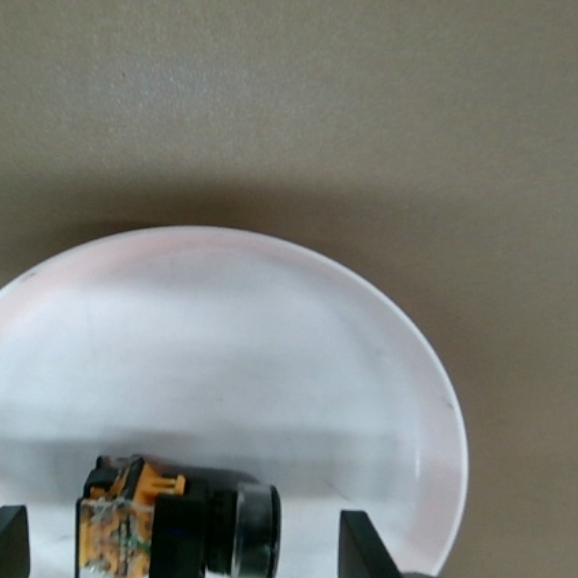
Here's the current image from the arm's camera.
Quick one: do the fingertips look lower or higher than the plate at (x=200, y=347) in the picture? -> lower
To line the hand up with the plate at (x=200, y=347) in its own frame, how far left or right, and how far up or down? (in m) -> 0.003 metres to the right, 0.052 metres up
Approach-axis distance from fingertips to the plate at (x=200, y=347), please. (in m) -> 0.021 metres
